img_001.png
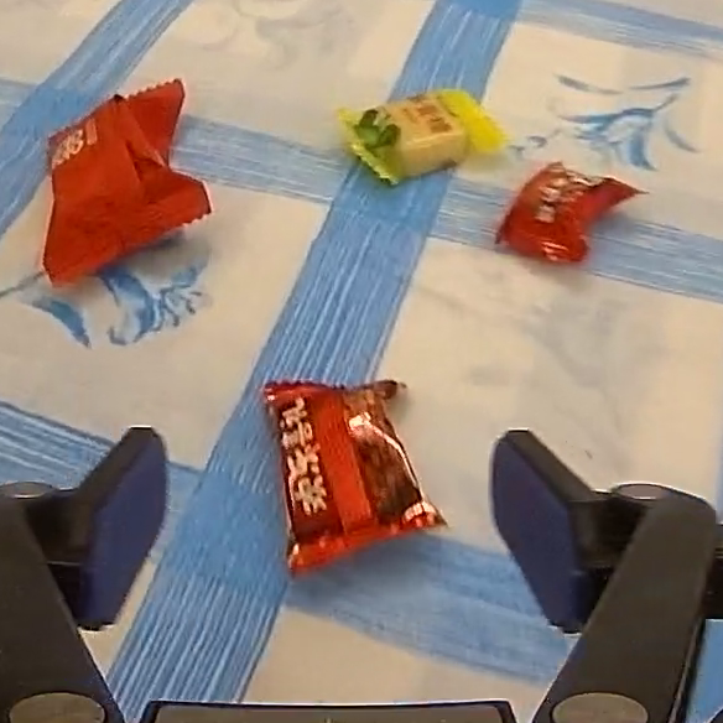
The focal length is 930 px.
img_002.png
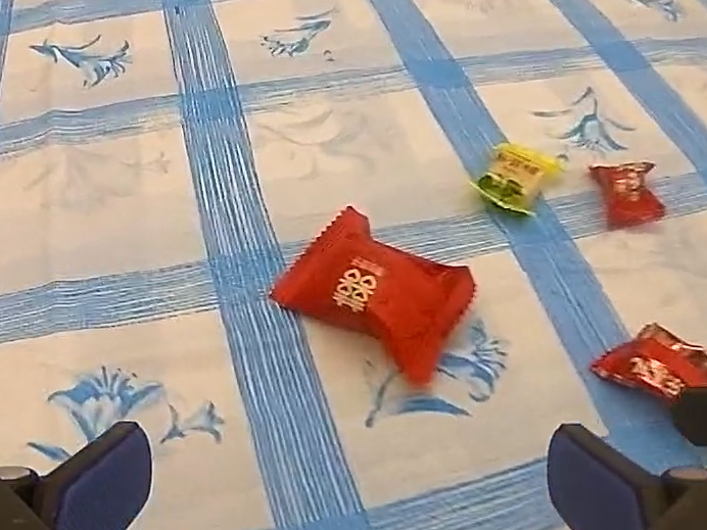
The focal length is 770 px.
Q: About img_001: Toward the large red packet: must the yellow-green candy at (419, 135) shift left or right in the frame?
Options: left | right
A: left
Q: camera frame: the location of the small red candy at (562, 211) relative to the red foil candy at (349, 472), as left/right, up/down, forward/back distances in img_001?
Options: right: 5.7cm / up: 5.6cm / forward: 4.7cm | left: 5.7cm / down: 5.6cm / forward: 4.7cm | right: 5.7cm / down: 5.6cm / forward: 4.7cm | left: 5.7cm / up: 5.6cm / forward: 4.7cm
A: right: 5.7cm / up: 5.6cm / forward: 4.7cm
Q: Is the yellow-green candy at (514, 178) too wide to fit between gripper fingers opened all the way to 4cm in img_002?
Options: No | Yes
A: No
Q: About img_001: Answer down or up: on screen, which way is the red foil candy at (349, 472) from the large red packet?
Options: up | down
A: down
